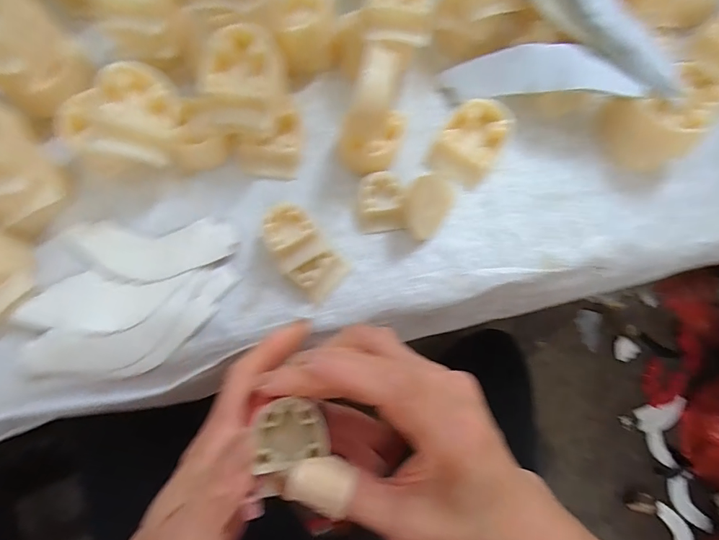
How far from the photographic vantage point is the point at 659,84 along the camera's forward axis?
0.930 ft

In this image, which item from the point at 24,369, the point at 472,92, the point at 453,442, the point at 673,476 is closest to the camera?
the point at 453,442

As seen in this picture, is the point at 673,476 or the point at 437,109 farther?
the point at 673,476

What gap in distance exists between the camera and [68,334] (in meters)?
0.253

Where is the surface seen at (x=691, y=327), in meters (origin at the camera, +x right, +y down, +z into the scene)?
(0.806, 0.140, 0.987)

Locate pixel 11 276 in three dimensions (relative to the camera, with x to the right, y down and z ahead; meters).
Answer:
(-0.219, 0.004, 0.249)

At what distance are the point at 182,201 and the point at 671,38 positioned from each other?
0.410 metres

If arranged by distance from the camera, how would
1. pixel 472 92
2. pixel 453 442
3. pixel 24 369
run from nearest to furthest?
pixel 453 442 < pixel 24 369 < pixel 472 92

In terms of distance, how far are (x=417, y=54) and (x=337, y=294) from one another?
21.5 centimetres

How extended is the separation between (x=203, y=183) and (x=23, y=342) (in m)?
0.154

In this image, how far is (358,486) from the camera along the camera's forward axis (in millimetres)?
160

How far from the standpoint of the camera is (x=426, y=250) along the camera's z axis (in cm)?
29.3

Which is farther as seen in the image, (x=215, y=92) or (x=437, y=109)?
(x=437, y=109)

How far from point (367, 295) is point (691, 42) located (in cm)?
33.3

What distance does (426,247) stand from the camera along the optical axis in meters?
0.293

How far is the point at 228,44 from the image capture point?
26.5cm

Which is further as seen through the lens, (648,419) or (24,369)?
(648,419)

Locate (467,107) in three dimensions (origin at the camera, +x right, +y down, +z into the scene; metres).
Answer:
(0.081, -0.122, 0.305)

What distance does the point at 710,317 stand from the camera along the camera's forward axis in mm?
942

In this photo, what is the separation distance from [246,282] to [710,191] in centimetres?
34.6

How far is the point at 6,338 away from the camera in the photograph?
0.255 metres

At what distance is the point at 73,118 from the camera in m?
0.272

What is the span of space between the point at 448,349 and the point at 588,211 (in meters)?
0.315
